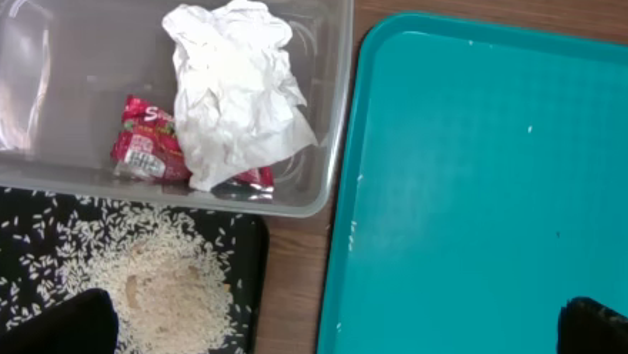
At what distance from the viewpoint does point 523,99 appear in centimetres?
41.9

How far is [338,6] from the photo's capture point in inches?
13.08

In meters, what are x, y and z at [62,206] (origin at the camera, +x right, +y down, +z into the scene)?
(-0.219, 0.025, 0.416)

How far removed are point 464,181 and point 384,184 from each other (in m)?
0.074

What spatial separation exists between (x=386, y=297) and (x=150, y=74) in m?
0.289

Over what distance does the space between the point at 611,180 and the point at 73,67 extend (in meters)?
0.502

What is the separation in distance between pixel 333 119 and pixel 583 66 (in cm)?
26.7

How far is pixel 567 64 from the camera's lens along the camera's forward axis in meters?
0.419

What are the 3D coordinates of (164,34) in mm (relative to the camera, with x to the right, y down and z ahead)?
(-133, -127, 415)

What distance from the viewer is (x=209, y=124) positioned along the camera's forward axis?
36.8 centimetres

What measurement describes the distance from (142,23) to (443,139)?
291mm

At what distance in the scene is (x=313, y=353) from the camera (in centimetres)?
41.8

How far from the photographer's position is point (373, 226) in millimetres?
419

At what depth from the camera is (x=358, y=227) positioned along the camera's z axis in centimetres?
41.9

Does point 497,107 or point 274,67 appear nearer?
point 274,67

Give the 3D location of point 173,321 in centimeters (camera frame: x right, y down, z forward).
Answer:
(-12.1, 12.5, 41.5)

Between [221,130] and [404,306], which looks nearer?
[221,130]

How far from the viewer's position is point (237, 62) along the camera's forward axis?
1.235ft

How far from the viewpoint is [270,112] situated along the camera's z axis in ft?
1.249

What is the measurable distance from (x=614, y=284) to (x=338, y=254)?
0.259 m

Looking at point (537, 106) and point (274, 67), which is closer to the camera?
point (274, 67)
